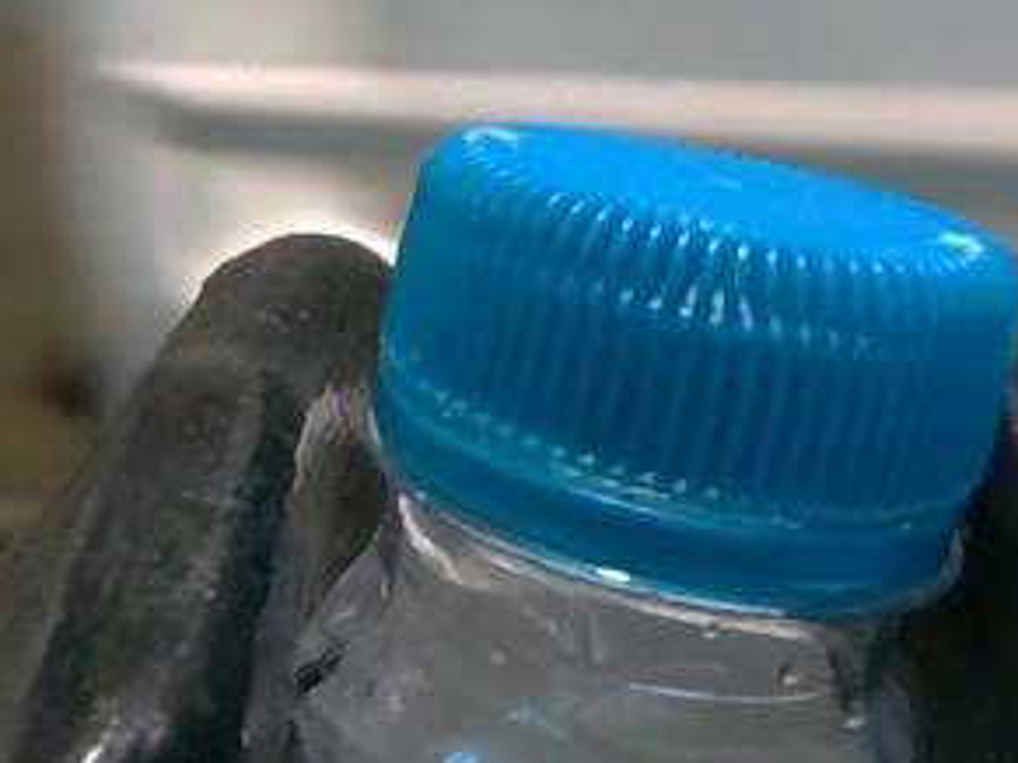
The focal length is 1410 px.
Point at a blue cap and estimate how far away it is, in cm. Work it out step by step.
Location: (694, 351)
Edge pixels: (387, 305), (992, 440)
Span in pixels = √((992 - 387)² + (440 - 305)²) = 620 px
Actual span ≈ 3.0 cm
Distance = focal length · actual span / span in pixels = 1410 · 3.0 / 620 = 6.8 cm
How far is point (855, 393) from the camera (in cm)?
6.2
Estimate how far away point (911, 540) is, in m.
0.065
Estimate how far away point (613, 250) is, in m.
0.064
